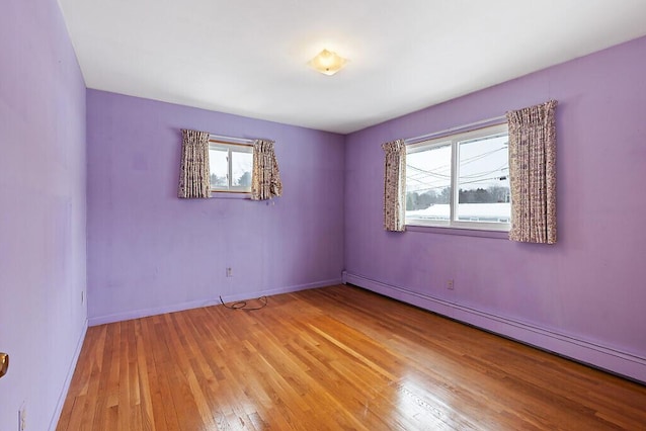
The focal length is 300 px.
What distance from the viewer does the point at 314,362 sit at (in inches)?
97.1

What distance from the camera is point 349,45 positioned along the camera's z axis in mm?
2332

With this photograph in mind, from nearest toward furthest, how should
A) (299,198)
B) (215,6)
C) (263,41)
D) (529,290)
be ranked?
(215,6) < (263,41) < (529,290) < (299,198)

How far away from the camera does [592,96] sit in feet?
7.97

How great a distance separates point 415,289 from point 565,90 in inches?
101

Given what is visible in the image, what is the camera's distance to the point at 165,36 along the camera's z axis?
7.35 feet

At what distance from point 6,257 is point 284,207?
137 inches

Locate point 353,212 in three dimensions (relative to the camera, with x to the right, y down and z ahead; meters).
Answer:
(0.51, -0.04, 4.94)

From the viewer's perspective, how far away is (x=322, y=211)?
491 cm

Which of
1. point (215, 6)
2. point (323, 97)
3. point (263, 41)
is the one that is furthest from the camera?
point (323, 97)

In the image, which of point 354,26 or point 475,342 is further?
point 475,342

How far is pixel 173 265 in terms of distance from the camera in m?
3.68

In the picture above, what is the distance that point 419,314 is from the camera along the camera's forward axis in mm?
3627

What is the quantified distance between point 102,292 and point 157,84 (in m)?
2.30

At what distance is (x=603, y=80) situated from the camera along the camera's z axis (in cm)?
237

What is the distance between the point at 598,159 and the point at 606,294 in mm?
1076

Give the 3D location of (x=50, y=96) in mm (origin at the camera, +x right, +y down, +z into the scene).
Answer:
(-1545, -674, 1708)

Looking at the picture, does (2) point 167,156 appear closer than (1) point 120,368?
No

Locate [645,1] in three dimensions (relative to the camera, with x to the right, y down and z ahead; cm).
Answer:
(194, -129, 182)

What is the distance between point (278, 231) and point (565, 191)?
11.0 feet

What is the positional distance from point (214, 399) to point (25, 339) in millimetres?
1123

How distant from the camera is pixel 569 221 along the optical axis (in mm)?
2560

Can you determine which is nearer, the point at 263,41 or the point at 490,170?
the point at 263,41
